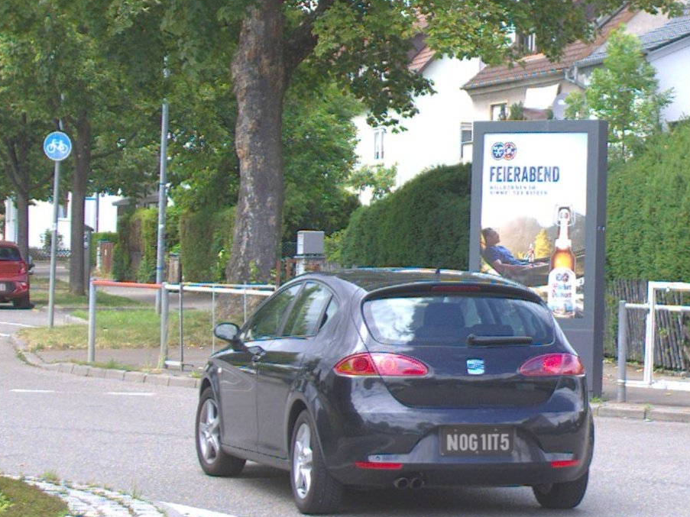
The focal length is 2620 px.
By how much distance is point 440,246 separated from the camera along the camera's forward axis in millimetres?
40353

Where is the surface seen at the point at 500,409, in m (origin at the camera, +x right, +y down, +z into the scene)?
(0.87, 0.84, 14.58)

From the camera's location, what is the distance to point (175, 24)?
40.0 meters

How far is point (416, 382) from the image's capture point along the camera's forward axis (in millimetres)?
14978

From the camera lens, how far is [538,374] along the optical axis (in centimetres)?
1474

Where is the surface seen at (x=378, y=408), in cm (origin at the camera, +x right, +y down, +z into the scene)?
(19, 84, 1471)

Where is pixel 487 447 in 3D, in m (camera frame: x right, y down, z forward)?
(0.79, 1.04, 14.57)

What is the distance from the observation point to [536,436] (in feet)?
47.9

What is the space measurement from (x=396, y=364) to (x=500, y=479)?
2.85ft

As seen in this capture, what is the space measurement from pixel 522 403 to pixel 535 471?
381mm

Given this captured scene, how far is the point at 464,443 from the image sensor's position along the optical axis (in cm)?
1438

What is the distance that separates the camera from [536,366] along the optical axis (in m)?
14.7

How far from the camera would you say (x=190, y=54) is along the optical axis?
40.3 metres

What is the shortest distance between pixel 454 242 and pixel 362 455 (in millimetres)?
24710

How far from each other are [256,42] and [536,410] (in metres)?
26.6

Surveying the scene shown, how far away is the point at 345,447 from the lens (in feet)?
49.2

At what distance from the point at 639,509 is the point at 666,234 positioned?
1219 cm

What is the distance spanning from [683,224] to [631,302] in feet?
7.14
